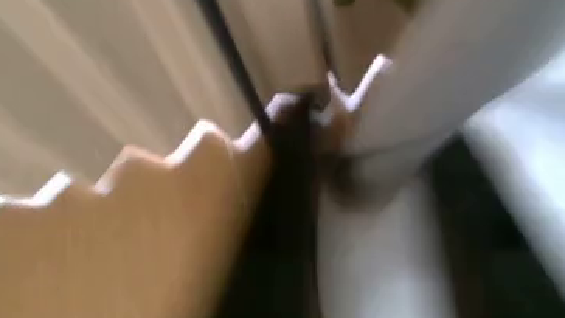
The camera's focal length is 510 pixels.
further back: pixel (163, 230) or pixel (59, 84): pixel (163, 230)
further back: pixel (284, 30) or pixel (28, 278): pixel (28, 278)
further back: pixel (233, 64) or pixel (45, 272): pixel (45, 272)
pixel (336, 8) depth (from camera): 90 cm
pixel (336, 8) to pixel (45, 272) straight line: 87 cm
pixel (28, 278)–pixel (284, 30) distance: 80 cm
